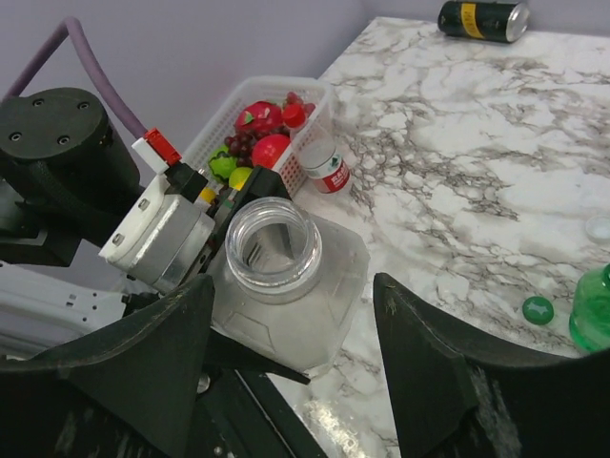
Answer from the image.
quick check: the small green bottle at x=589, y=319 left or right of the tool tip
Right
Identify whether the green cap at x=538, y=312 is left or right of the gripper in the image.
Right
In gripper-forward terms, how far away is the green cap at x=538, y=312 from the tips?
Approx. 10.8cm
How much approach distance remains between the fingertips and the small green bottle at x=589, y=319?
Approx. 5.7cm
